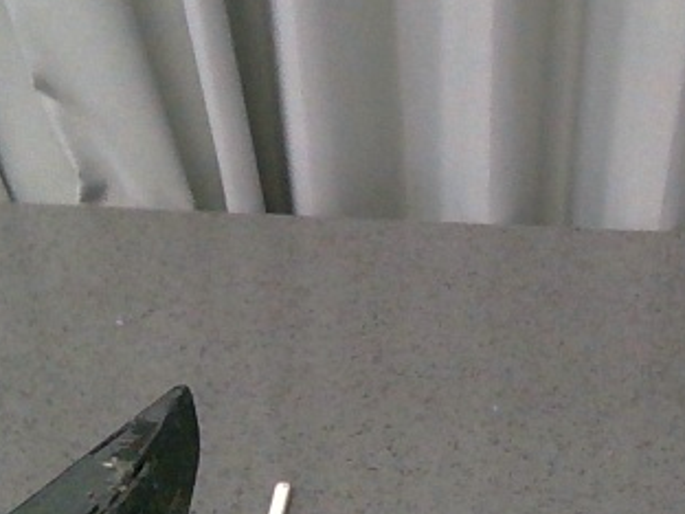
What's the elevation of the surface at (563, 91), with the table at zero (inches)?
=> It's 3.7 inches up.
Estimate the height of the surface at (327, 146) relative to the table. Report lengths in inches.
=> Its height is 2.2 inches.
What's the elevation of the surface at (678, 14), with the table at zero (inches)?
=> Its height is 6.7 inches.
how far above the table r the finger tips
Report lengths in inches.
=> I'd estimate 11.3 inches.
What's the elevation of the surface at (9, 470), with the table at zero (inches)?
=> Its height is 0.0 inches.
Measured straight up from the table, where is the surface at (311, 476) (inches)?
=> Its height is 0.0 inches.
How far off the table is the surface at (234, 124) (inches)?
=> It's 2.9 inches up.
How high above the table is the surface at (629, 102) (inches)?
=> Its height is 3.8 inches.
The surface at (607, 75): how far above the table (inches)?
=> It's 4.4 inches up.
